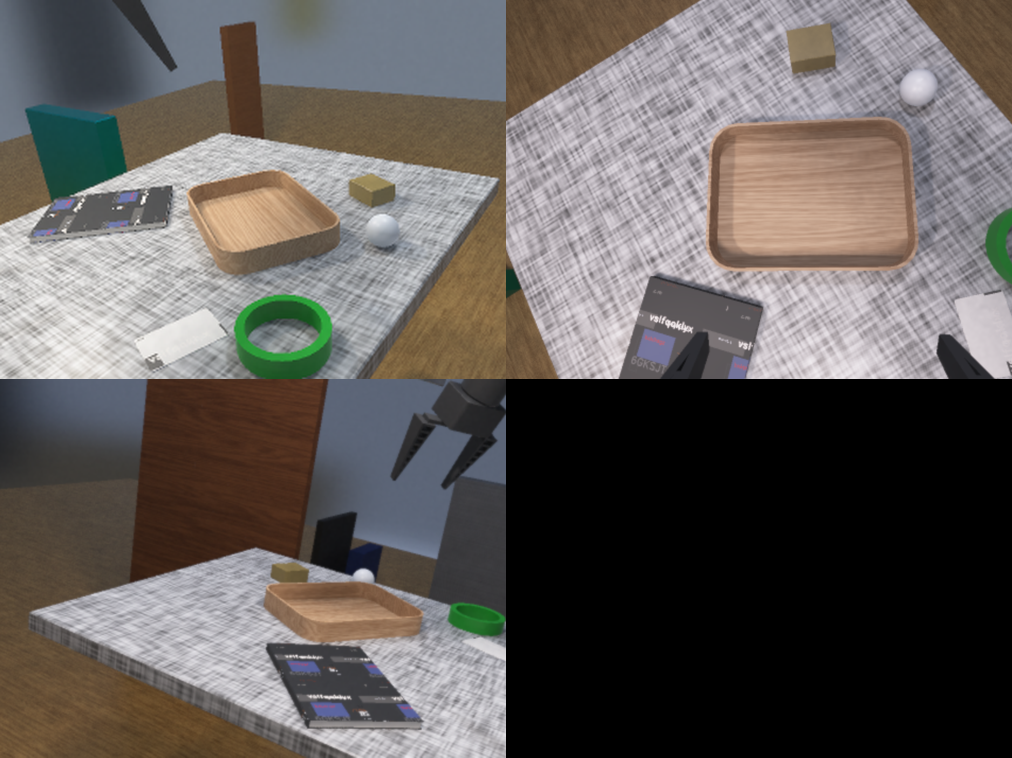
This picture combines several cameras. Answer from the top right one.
- the card seen at (992, 333) distance from viewpoint: 32.6 centimetres.
- the surface at (515, 189) distance to camera: 47.9 centimetres.
- the block seen at (811, 48) depth (from camera): 40.0 centimetres.
- extra camera distance the surface at (668, 46) compared to the tray seen at (811, 196): 8.3 centimetres.
- the surface at (611, 109) range from camera: 47.3 centimetres.
- the book seen at (666, 337) camera range: 38.8 centimetres.
- dist the book seen at (666, 337) to the tray seen at (811, 196): 23.7 centimetres.
- distance camera to the ball seen at (919, 87): 35.2 centimetres.
